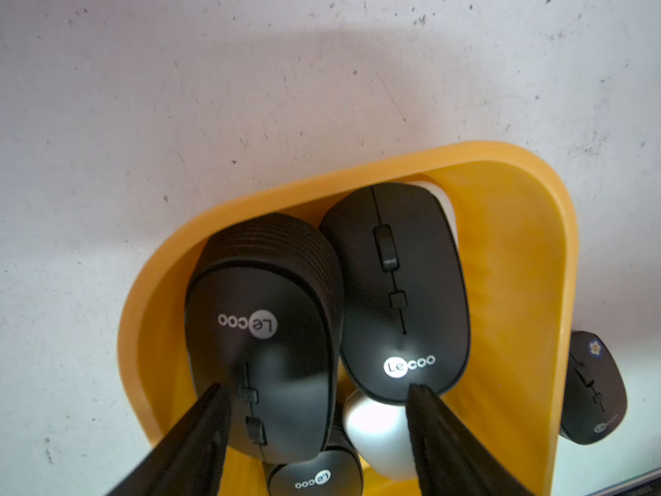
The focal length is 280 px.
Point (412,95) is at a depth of 5.6 in.
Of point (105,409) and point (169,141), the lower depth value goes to point (169,141).
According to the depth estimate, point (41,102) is 4.1 in from the camera.
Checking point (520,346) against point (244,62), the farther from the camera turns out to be point (520,346).
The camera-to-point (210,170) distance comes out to 5.0 in.
